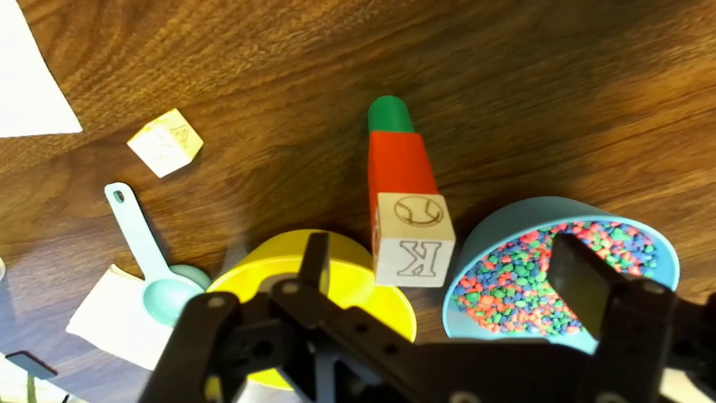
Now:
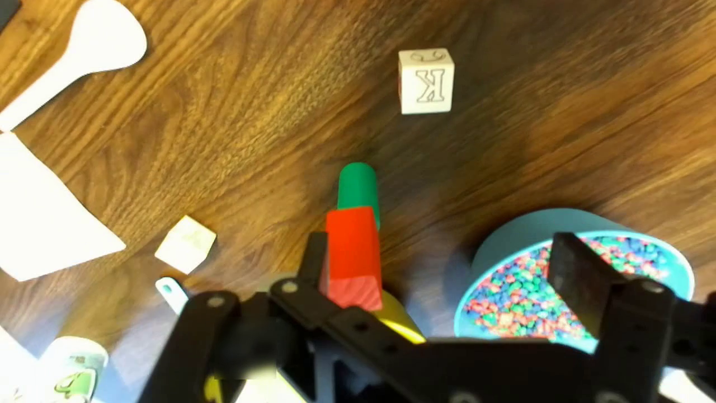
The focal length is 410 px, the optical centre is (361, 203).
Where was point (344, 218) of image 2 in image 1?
[392, 137]
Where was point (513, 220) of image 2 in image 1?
[521, 200]
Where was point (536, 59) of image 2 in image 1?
[605, 33]
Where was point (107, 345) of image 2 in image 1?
[8, 257]
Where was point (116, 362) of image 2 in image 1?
[12, 281]
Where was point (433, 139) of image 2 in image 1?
[479, 92]
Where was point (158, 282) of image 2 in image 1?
[108, 186]
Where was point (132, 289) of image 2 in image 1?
[70, 188]
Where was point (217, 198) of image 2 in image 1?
[221, 97]
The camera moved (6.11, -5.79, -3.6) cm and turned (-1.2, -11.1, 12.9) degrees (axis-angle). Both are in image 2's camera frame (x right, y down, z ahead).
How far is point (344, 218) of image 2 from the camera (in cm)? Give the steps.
In image 1: (392, 137)
Lens distortion: small
Corrected for the turn = (392, 137) rotated by (1.2, 11.1, -12.9) degrees = (456, 111)
Disparity in x = 456 − 344 = 112 px
Pixels from centre = 456 − 361 = 95 px
Depth = (focal length × move right − pixels from centre × move ahead) ÷ disparity = (410 × 6.11 − 95 × (-3.6)) ÷ 112 = (2505.1 − (-342)) ÷ 112 = 2847.1 ÷ 112 = 25.4 cm
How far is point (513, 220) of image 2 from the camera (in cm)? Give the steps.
In image 1: (521, 200)
Lens distortion: small
Corrected for the turn = (521, 200) rotated by (1.2, 11.1, -12.9) degrees = (615, 142)
Disparity in x = 615 − 513 = 102 px
Pixels from centre = 615 − 361 = 254 px
Depth = (focal length × move right − pixels from centre × move ahead) ÷ disparity = (410 × 6.11 − 254 × (-3.6)) ÷ 102 = (2505.1 − (-914.4)) ÷ 102 = 3419.5 ÷ 102 = 33.5 cm
